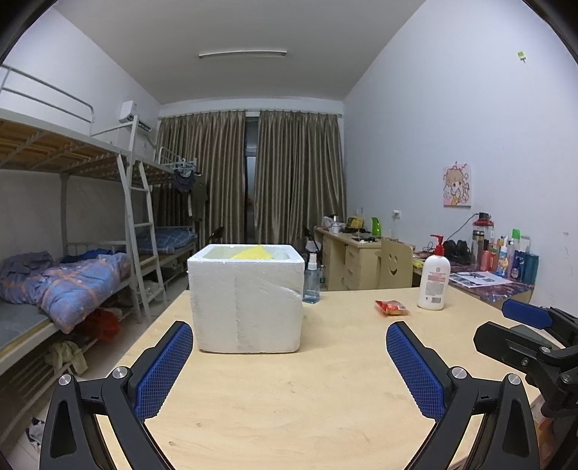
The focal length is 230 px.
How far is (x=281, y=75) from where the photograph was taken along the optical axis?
300.3cm

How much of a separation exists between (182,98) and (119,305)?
11.884ft

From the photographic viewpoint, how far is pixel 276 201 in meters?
3.719

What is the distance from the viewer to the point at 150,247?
107.51 inches

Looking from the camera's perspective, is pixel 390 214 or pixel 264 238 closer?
pixel 390 214

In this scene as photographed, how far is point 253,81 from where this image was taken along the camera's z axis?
10.273 ft

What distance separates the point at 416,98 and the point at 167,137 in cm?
386.6

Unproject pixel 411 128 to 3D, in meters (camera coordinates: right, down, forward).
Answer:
(1.150, -1.033, 1.798)

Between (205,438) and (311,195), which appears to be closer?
(205,438)

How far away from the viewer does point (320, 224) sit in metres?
3.857

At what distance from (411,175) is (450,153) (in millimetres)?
571

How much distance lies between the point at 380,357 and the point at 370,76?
342.0 cm

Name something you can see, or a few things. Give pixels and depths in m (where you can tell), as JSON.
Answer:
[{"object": "pale wood table", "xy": [287, 388], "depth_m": 0.264}, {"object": "white foam box", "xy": [246, 302], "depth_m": 0.332}, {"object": "clear spray bottle", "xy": [311, 279]}]

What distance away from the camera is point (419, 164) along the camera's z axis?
5.774 ft

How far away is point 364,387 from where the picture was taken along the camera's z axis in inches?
10.18

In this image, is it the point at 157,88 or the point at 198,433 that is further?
the point at 157,88

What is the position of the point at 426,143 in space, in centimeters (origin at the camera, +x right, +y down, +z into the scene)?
(116.3, -80.4, 161.2)

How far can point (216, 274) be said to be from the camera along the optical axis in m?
0.322
